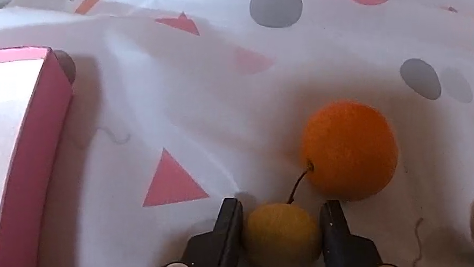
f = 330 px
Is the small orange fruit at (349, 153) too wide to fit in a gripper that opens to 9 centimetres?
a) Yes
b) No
b
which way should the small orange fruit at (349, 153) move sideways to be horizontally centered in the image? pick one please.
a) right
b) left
b
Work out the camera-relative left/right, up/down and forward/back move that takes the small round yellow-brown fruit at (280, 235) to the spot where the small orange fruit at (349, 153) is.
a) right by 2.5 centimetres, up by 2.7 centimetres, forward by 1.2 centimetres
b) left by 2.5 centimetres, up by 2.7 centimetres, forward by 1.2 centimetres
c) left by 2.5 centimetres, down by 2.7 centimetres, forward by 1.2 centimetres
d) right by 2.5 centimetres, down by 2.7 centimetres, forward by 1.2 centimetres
a
